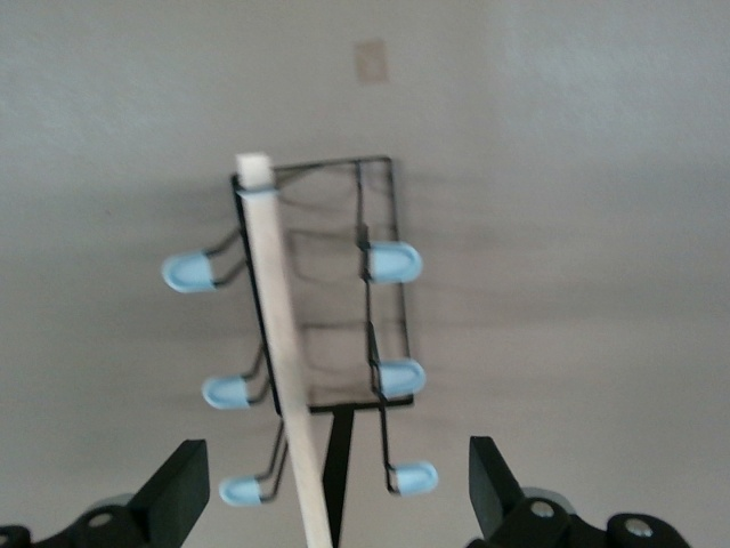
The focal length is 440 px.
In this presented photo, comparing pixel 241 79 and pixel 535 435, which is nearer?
pixel 241 79

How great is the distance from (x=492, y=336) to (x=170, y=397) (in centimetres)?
31.5

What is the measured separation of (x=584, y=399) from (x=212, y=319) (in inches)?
14.09

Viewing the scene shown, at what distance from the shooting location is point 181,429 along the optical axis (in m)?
0.443

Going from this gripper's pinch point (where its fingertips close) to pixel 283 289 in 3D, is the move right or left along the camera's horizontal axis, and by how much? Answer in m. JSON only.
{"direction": "left", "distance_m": 0.029}

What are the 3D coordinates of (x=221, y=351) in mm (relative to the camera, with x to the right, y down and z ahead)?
(-138, 68, 414)

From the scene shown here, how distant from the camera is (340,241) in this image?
0.378m

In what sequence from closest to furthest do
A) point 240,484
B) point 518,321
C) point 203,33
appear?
1. point 240,484
2. point 203,33
3. point 518,321

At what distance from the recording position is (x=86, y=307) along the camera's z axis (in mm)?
404

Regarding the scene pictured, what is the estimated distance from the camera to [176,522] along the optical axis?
0.125m

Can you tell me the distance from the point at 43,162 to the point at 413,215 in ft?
1.019

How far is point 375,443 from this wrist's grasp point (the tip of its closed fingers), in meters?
0.296

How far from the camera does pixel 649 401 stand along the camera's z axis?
1.372ft

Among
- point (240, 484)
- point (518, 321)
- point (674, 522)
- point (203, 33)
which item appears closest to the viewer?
point (240, 484)

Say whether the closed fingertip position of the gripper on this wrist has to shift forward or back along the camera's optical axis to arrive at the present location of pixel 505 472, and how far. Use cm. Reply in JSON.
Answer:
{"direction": "back", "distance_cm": 4.0}

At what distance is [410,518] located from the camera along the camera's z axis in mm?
470

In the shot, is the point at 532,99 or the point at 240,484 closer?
the point at 240,484

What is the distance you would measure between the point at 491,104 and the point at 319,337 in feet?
0.799

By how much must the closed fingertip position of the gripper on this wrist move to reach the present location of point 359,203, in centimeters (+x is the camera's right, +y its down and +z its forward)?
(0.3, -12.4, 20.2)

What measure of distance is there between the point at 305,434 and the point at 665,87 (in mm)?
361

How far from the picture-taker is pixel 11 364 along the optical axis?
1.392ft

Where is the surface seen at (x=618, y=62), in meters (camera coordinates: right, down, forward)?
(0.189, -0.163, 0.330)

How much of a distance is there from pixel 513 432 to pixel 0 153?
518mm

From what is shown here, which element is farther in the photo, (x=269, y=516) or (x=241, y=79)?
(x=269, y=516)

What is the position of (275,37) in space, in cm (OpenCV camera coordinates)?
(-7.0, -18.2, 33.1)

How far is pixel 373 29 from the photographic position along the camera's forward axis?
32.7cm

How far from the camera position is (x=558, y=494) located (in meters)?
0.454
